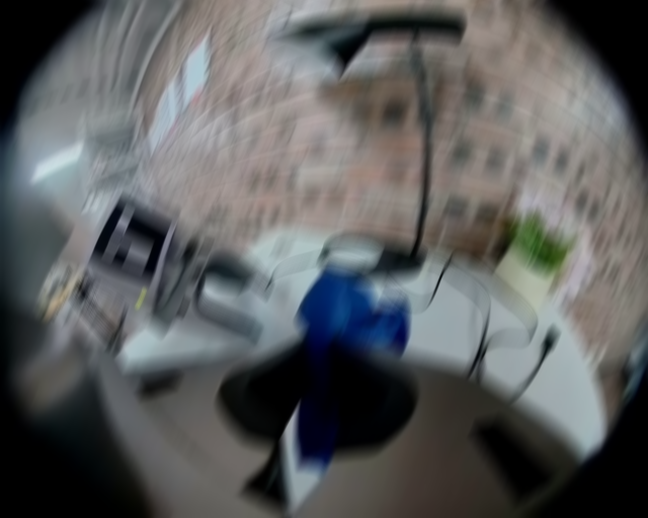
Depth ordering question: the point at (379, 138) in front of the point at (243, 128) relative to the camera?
yes
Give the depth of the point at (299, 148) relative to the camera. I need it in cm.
32.5 centimeters
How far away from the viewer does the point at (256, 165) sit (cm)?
39.8 centimeters
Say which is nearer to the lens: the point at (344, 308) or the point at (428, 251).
the point at (344, 308)
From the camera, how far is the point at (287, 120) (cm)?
29.7 centimeters
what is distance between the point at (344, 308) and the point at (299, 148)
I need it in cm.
38.2 centimeters
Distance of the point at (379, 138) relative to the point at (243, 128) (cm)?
39.3 centimeters
